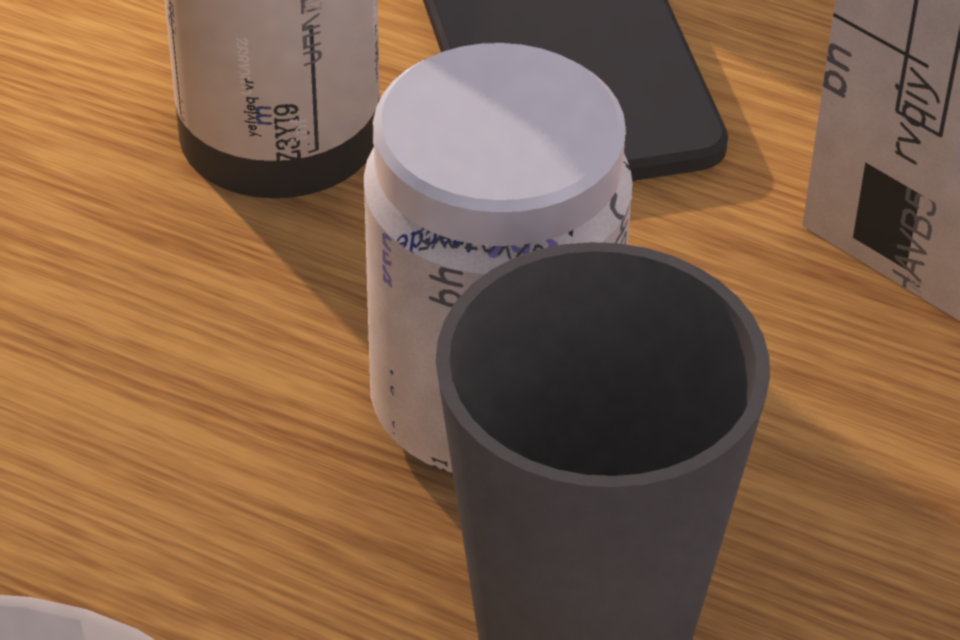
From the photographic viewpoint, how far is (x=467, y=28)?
76.5cm

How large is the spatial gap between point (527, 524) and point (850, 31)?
7.77 inches

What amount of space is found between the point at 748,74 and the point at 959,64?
0.438ft

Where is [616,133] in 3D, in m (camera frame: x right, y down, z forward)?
(0.033, -0.045, 0.594)

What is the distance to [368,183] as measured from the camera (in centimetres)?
60.8

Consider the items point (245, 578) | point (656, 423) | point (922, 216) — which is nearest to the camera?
point (656, 423)

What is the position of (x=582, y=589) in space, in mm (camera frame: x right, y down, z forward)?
(23, 59, 544)

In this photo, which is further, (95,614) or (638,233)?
(638,233)

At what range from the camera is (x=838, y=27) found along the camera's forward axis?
66.2cm

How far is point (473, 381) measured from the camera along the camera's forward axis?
0.562 meters

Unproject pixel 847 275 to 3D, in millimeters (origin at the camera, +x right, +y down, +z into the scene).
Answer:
(104, -13, 704)

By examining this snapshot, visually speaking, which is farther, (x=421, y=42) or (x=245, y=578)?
(x=421, y=42)

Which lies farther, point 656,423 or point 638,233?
point 638,233

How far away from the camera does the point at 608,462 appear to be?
60.2cm

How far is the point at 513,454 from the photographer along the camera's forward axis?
1.700ft

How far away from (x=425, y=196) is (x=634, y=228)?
0.481ft

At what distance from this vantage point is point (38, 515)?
2.099 ft

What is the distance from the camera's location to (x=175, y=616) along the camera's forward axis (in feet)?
2.027

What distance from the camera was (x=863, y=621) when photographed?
61.9cm

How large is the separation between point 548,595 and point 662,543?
32mm

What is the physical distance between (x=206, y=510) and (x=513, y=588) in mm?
117

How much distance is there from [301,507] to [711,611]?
0.109m

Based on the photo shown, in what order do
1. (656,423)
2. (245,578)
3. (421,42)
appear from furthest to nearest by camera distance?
(421,42) → (245,578) → (656,423)
